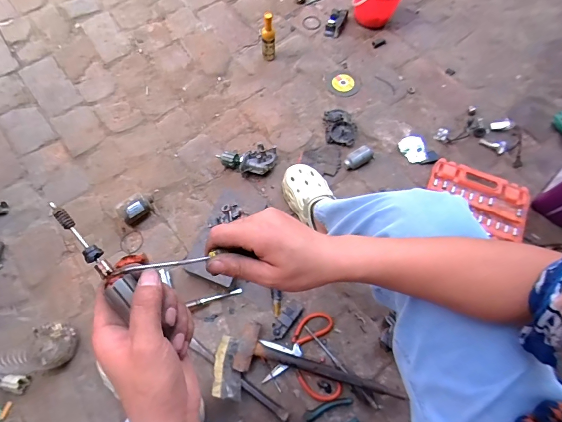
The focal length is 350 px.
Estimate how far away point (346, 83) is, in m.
1.06
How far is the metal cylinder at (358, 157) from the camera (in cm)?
94.1
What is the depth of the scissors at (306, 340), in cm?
76.4
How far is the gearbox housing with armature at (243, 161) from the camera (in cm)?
94.2
